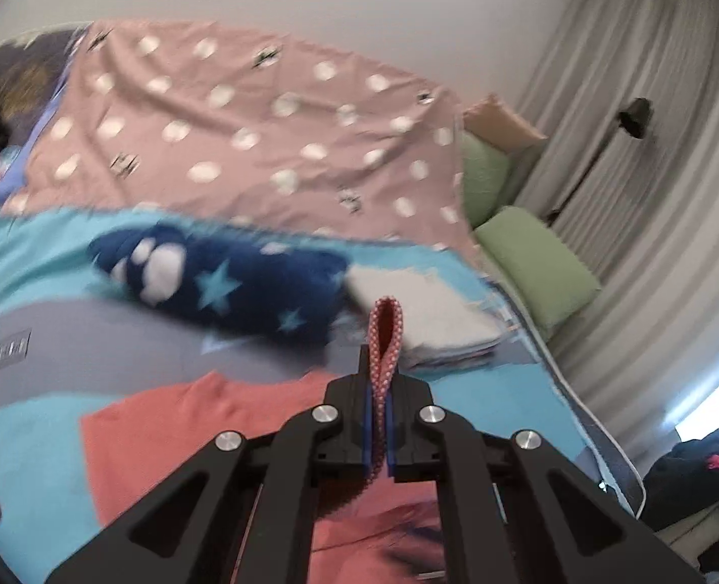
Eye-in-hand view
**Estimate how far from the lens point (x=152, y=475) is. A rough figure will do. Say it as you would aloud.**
Twenty centimetres.

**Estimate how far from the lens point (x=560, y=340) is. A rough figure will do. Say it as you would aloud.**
One hundred nineteen centimetres.

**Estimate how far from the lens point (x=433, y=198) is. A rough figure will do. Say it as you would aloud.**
One hundred four centimetres.

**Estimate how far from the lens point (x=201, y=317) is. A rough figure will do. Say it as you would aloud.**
Thirty-four centimetres.

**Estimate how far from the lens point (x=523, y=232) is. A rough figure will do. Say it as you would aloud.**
One hundred sixteen centimetres.

